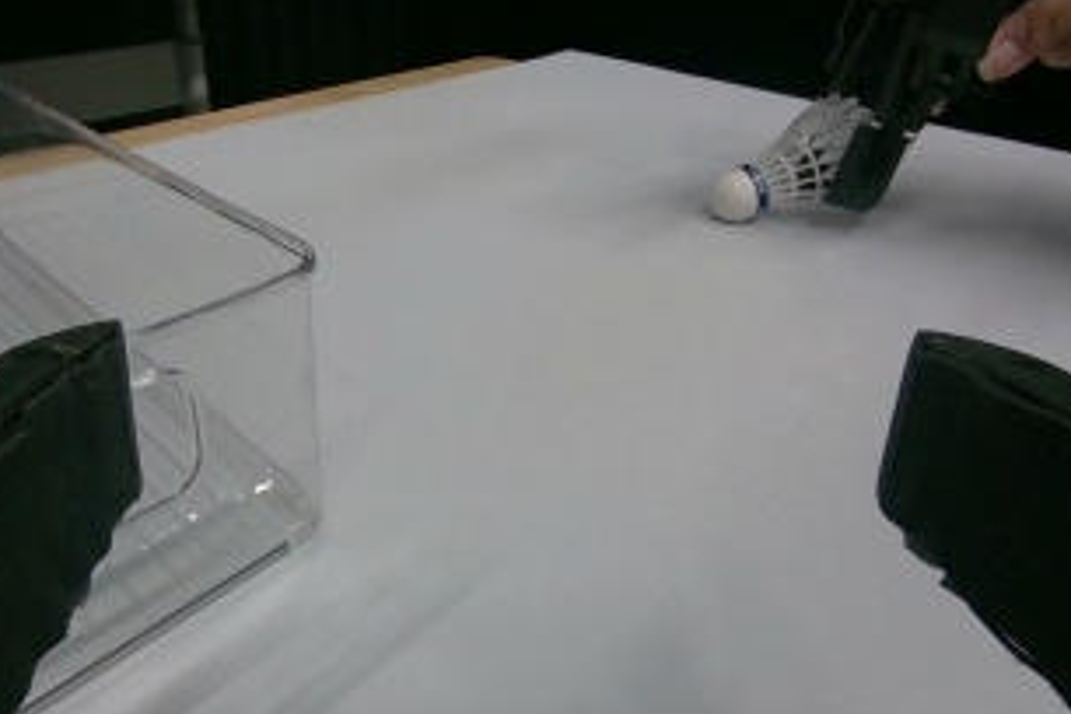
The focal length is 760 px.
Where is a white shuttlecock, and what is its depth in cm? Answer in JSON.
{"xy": [789, 176], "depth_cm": 37.4}
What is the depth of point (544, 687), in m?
0.164
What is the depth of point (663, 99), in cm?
58.6
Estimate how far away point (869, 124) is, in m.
0.352
